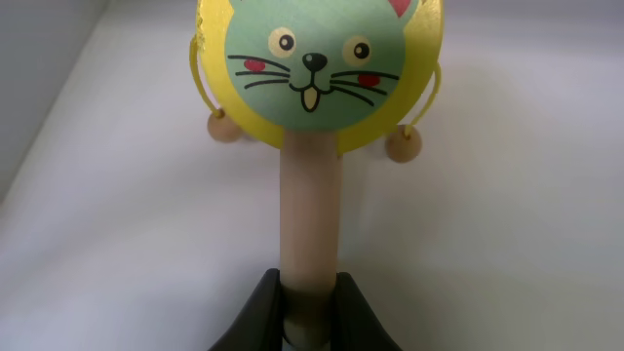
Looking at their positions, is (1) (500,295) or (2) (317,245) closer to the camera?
(2) (317,245)

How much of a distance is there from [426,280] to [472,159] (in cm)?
5.1

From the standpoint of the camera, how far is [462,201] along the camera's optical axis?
0.117 metres

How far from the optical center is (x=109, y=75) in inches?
5.62

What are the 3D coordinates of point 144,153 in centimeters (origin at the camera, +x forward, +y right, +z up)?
(12.7, -6.6, 1.0)

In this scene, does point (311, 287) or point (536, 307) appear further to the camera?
point (536, 307)

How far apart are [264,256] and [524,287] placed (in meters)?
0.088

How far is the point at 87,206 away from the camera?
119 millimetres

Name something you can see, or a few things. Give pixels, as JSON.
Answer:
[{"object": "cat-face rattle drum", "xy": [314, 58]}]

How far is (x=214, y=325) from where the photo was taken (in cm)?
10.2

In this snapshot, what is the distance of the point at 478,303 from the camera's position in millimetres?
104

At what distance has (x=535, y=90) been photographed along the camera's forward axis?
0.446 feet

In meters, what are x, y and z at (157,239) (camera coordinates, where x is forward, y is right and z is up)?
(0.114, -0.055, -0.022)

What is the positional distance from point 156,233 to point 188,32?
97mm

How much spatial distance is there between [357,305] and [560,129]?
0.116m

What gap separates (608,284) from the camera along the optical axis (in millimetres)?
105

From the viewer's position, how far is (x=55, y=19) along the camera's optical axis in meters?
0.138

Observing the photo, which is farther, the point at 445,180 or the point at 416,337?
the point at 445,180
